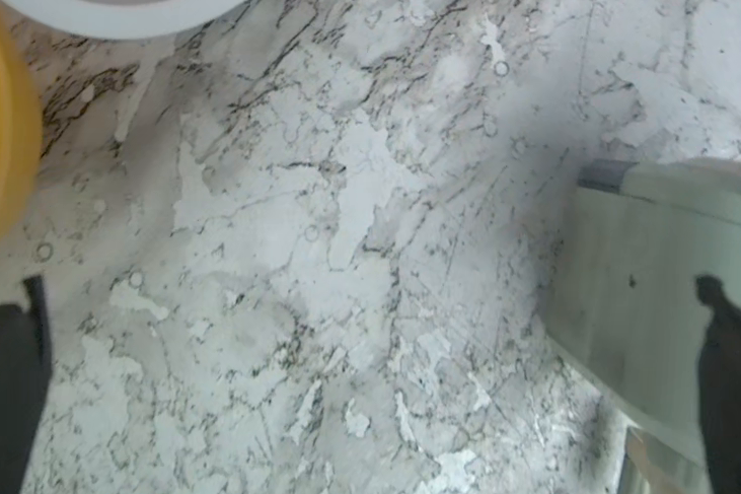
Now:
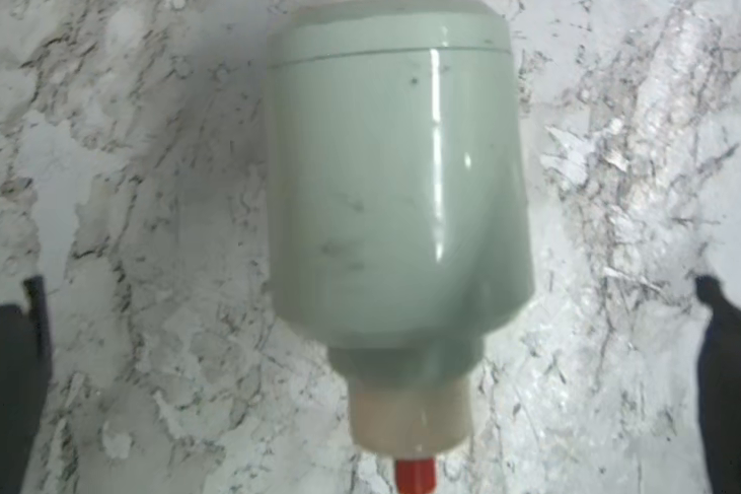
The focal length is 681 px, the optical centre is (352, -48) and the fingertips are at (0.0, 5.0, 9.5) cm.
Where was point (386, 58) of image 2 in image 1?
out of view
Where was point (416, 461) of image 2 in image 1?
out of view
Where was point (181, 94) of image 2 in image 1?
[483, 149]
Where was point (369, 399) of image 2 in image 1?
out of view
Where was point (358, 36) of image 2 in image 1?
out of view
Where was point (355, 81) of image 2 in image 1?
out of view
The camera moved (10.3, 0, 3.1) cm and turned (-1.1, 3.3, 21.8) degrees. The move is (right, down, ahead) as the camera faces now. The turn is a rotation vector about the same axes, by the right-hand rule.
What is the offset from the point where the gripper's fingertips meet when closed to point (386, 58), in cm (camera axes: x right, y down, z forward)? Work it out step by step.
In image 1: out of view, so can't triangulate
Depth ≈ 12.7 cm
Right of the camera ≈ 0.6 cm
Down from the camera ≈ 1.8 cm
From the fingertips = (right, down, depth) − fingertips = (0.6, 1.8, 12.7) − (0.0, 5.0, 9.5) = (0.6, -3.2, 3.2) cm
Between the fingers? no
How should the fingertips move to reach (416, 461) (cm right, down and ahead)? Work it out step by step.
In image 1: out of view, so can't triangulate
Depth ≈ 13.0 cm
Right of the camera ≈ 1.2 cm
Down from the camera ≈ 9.1 cm
From the fingertips = (right, down, depth) − fingertips = (1.2, 9.1, 13.0) − (0.0, 5.0, 9.5) = (1.2, 4.1, 3.5) cm
Between the fingers? no
